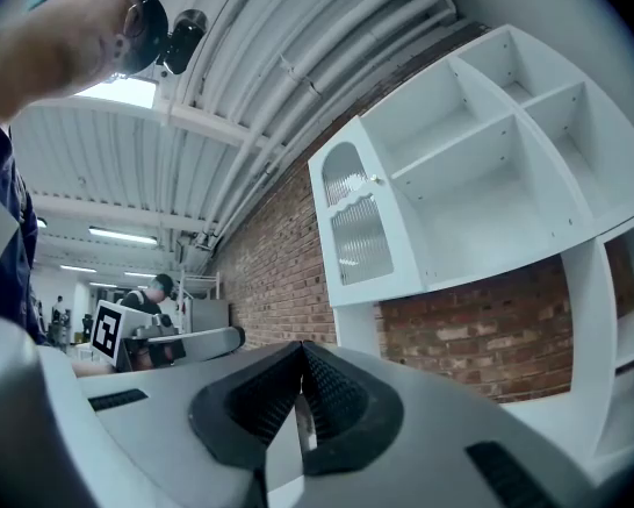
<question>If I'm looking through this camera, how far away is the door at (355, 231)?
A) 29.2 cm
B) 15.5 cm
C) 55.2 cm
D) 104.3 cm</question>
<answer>C</answer>
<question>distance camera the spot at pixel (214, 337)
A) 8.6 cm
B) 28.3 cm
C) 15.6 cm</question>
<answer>C</answer>
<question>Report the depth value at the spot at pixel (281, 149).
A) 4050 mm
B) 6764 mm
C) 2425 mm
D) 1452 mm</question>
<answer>D</answer>
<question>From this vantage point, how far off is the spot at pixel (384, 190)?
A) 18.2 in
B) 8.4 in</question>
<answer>A</answer>
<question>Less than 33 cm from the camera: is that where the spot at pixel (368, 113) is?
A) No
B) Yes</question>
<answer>A</answer>
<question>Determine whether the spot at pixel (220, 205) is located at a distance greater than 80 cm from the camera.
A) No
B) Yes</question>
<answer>B</answer>
